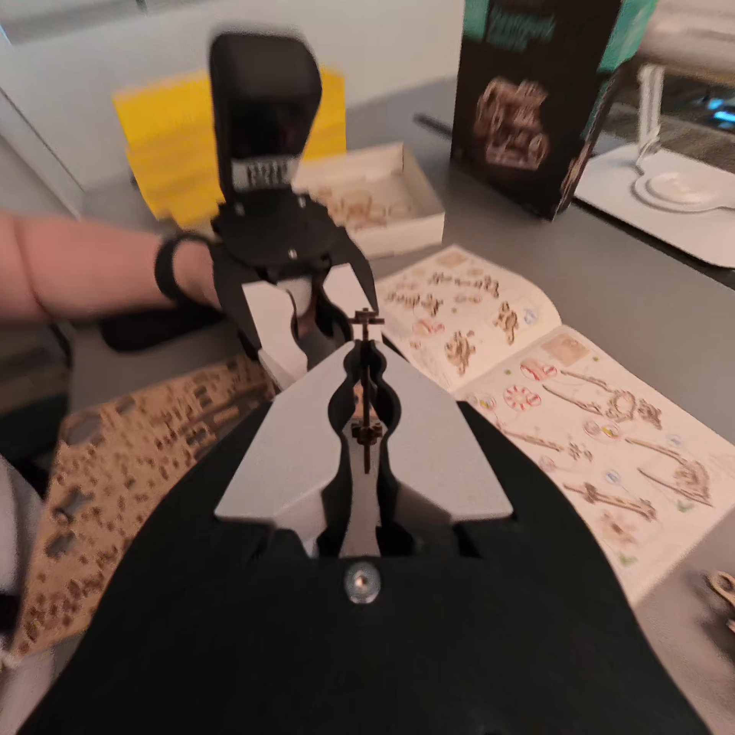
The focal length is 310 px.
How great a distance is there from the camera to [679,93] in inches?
82.66

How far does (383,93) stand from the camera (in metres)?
2.556

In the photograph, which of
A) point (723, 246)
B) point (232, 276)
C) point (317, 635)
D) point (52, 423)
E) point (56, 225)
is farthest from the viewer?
point (52, 423)

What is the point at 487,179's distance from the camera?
40.9cm

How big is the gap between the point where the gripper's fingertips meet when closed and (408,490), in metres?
0.094

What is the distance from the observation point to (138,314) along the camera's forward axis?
31.7 cm

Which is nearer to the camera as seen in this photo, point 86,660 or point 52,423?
point 86,660

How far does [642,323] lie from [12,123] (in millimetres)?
2837

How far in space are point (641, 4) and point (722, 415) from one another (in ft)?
0.968

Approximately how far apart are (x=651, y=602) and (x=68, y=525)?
369 mm

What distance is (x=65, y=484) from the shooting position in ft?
0.775

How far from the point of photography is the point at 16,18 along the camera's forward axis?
1.578m

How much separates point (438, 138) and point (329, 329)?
46.9 cm

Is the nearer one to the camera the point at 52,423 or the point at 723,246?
the point at 723,246

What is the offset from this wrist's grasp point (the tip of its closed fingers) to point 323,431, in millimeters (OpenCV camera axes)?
(-10, 31, -69)

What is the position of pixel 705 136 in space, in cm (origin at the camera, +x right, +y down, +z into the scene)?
(198.4, -135.9, 181.1)

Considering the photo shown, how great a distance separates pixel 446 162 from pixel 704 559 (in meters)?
0.508

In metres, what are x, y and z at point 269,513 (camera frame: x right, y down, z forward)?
(-0.020, 0.030, 0.064)

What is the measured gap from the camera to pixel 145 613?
0.050m

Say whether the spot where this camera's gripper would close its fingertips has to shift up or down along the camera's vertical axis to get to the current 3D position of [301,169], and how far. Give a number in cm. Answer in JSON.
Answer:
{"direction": "up", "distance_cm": 26.2}

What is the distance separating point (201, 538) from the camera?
60 mm

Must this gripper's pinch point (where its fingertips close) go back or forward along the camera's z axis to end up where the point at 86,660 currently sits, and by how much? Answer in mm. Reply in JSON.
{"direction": "back", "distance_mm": 108}

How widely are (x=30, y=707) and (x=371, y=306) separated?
315mm

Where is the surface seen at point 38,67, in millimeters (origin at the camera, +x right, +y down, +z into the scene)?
(-1801, -1640, 1688)

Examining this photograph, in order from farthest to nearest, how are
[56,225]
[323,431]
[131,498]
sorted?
[56,225], [131,498], [323,431]

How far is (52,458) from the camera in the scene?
16.66 inches

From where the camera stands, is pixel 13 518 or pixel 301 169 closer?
pixel 13 518
